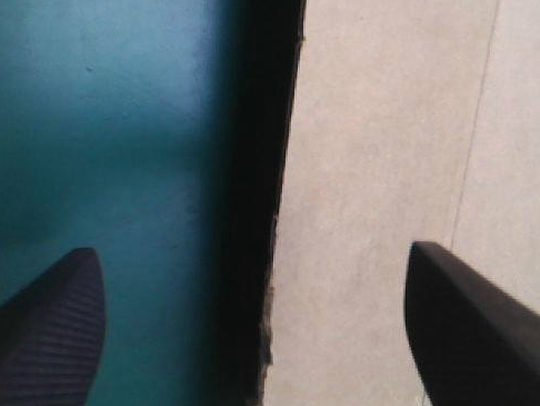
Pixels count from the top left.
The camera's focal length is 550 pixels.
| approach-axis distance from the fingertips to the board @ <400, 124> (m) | 0.066 |
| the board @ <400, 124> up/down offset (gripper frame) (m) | up by 0.014 |
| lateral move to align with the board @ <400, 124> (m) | right by 0.047 |
